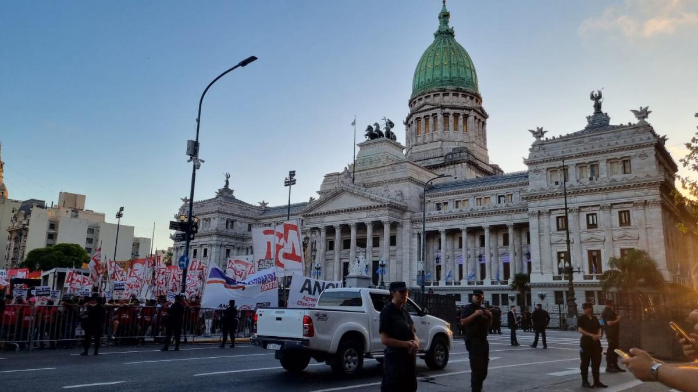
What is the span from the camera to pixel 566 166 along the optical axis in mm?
50531

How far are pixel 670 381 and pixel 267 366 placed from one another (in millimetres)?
11552

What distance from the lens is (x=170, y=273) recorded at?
108ft

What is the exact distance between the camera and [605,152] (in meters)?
48.2

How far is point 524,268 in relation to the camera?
55594 millimetres

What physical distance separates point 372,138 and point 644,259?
4388cm

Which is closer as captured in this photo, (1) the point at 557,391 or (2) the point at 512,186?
(1) the point at 557,391

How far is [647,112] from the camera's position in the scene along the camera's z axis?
47.1 metres

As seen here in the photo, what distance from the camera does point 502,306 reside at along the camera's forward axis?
5319 centimetres

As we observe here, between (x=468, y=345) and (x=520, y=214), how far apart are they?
48296mm

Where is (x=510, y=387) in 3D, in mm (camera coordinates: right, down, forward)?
(3564, 4223, 10930)

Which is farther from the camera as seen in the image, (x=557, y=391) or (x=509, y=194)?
(x=509, y=194)

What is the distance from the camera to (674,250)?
4969 centimetres

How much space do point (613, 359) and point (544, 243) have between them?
38331mm

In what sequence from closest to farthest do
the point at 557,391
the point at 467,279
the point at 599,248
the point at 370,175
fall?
the point at 557,391 → the point at 599,248 → the point at 467,279 → the point at 370,175

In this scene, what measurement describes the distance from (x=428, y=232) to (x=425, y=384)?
52.4 m

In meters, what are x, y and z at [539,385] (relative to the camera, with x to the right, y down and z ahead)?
(4.31, 4.30, 11.23)

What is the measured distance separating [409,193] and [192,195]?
141ft

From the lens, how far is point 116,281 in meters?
27.2

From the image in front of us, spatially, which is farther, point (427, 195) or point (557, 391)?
point (427, 195)

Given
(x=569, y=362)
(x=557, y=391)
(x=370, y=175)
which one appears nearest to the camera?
(x=557, y=391)

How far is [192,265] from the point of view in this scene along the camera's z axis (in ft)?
112

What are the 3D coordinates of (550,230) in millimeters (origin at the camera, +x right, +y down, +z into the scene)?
(20261, 3450, 49938)
